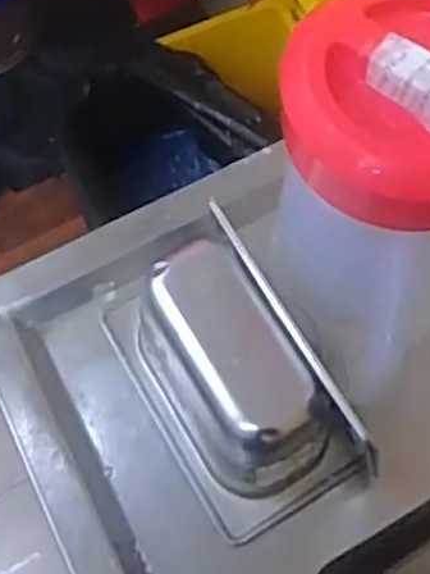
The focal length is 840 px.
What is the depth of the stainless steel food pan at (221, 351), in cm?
53.3
